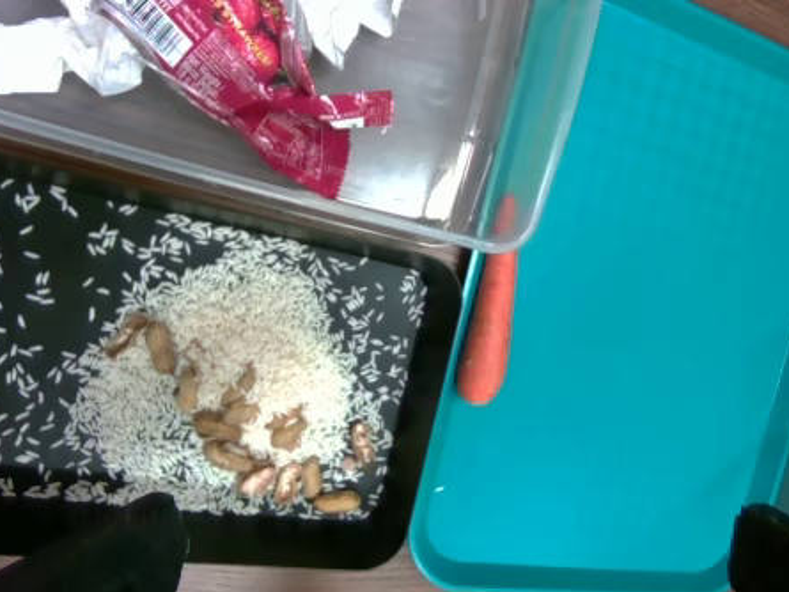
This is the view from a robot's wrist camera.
Query: Sweeping your gaze down the frame from its upper edge, which would you notice first, the red wrapper at (222, 45) or the orange carrot at (483, 369)?
Result: the red wrapper
Query: If you crop this photo from the top edge downward, is the orange carrot at (483, 369) the last of the two to be cut away, compared with the red wrapper at (222, 45)?
Result: yes
Query: Suppose the red wrapper at (222, 45) and the orange carrot at (483, 369) swapped spots. In the image, which side of the red wrapper at (222, 45) would the orange carrot at (483, 369) then be on: right or left?
Result: left
Query: Suppose the image were accidentally flipped horizontally. Would the orange carrot at (483, 369) then show up to the right or left of the red wrapper at (222, 45)?
Result: left
Query: Between the teal tray at (593, 477) and the image centre, which has the smaller pixel x-coordinate, the centre or the object?
Result: the centre
